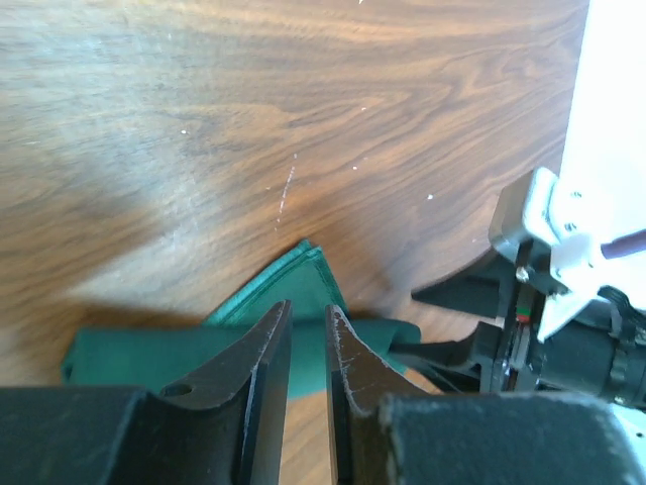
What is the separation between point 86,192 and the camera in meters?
0.153

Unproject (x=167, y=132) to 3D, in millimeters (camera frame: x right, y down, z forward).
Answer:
(-70, -49, 169)

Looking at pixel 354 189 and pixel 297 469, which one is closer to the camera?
pixel 354 189

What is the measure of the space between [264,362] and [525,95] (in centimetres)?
45.3

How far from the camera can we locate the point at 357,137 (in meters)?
0.255

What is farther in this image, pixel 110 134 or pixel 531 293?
pixel 531 293

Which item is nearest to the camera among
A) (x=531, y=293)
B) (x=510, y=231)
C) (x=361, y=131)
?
(x=510, y=231)

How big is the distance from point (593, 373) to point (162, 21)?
0.271 m

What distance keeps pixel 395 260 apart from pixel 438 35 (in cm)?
17.3

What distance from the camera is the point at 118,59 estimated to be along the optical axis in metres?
0.149

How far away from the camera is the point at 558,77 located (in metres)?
0.486

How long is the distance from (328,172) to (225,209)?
0.243ft

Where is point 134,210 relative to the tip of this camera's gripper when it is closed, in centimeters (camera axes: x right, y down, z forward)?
(-7.5, -3.9, 2.0)

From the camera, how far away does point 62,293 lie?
0.512 feet

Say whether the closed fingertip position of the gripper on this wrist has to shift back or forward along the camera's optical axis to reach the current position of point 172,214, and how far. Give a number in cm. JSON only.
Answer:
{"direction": "forward", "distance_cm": 3.2}

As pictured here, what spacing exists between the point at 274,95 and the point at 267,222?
67 mm

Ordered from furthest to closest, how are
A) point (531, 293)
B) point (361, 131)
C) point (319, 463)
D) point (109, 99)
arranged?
1. point (319, 463)
2. point (361, 131)
3. point (531, 293)
4. point (109, 99)

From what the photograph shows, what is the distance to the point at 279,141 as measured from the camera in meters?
0.212

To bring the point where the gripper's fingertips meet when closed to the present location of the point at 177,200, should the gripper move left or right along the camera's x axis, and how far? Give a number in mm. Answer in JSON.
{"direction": "left", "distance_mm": 62}

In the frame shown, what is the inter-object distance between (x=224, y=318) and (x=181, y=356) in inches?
1.48

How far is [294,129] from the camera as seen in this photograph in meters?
0.217

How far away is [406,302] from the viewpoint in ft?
1.178

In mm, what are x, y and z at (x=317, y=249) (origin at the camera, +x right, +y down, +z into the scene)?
(-8, 2, 251)

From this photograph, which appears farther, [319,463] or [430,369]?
[319,463]

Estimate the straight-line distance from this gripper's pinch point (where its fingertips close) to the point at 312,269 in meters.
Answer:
0.107

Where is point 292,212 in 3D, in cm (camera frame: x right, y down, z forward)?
(-2.2, -1.9, 23.2)

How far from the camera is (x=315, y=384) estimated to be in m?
0.249
